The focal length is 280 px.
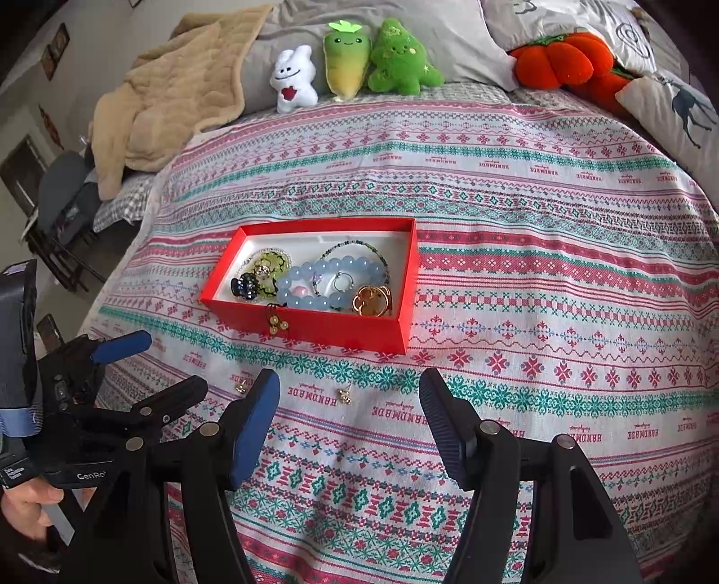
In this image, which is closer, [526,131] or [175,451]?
[175,451]

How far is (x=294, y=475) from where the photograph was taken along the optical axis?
17.5 cm

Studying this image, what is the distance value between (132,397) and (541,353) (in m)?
0.420

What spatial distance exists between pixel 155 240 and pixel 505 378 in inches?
21.53

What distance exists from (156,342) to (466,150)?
0.470 m

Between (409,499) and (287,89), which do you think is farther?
(287,89)

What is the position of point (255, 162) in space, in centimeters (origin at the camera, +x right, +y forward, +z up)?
(-17.4, 43.0, 25.5)

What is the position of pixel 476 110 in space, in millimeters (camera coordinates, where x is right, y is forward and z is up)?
(195, 321, 301)

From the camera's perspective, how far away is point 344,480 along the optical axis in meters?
0.167

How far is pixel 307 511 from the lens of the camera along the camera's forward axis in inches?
6.14

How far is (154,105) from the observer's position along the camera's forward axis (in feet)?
2.038

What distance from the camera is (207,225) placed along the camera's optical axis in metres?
0.378

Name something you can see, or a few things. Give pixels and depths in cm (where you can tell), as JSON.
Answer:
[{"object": "orange pumpkin cushion", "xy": [557, 61]}, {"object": "red box", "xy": [324, 330], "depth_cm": 20.7}, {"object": "chair", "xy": [59, 202]}, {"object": "blue bead bracelet", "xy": [315, 281]}, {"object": "beige blanket", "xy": [175, 103], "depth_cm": 62.1}, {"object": "gold ring", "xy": [373, 301]}]

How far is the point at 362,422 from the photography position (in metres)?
0.189

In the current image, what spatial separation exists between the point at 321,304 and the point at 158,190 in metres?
0.760

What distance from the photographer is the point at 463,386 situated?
17.6 cm

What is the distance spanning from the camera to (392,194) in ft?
0.949

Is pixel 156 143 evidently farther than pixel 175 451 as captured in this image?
Yes
